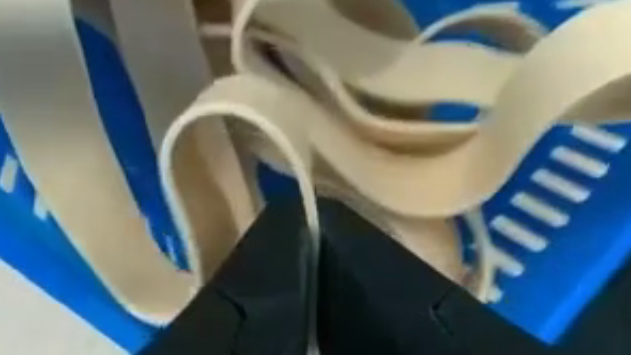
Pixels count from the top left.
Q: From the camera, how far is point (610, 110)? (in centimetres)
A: It's 12.2 cm away.
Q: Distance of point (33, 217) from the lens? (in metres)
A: Depth: 0.103 m.
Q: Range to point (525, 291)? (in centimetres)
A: Its depth is about 15.0 cm.
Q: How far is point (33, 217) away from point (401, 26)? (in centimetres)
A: 8.7 cm or so.
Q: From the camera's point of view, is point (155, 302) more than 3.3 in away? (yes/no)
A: Yes.
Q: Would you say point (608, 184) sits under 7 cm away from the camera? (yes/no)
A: No.
